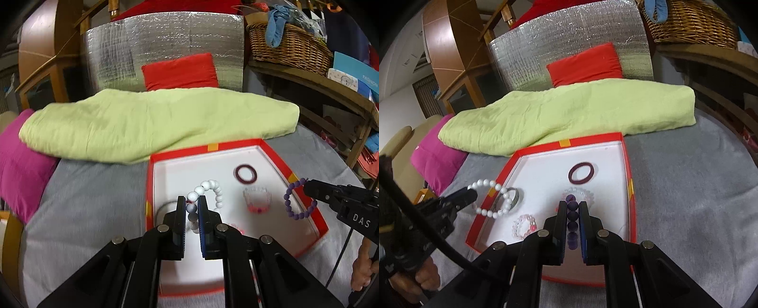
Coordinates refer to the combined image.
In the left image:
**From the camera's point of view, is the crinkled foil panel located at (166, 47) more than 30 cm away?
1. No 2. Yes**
2

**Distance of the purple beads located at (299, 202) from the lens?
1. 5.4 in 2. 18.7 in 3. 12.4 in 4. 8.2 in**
4

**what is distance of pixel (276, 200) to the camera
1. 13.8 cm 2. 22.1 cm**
2

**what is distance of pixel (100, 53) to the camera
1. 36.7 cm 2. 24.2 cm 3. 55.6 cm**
3

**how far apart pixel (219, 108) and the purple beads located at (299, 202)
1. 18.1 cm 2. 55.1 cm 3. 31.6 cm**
3

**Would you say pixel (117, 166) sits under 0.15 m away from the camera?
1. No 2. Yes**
1

